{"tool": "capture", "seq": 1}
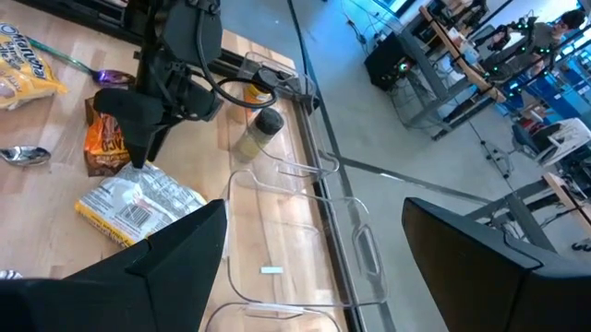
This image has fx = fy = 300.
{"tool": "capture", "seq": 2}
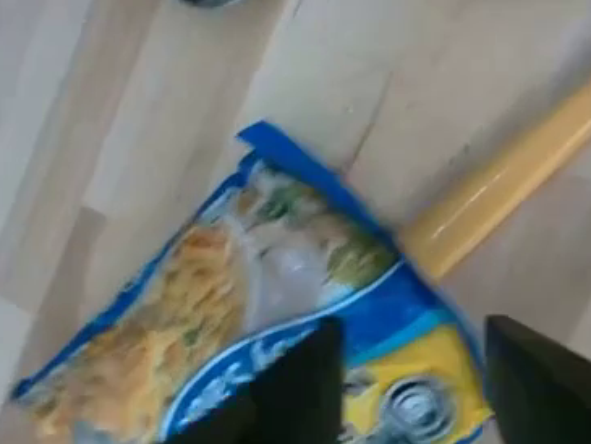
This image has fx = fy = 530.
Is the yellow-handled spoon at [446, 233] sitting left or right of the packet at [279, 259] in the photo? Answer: right
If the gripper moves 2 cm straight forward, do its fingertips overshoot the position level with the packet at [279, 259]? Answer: No.
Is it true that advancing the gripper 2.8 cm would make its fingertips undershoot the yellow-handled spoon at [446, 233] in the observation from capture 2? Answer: Yes.
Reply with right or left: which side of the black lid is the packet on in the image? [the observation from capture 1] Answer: left
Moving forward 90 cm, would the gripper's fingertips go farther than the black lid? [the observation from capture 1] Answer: Yes.
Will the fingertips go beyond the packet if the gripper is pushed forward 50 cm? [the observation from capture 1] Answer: Yes.
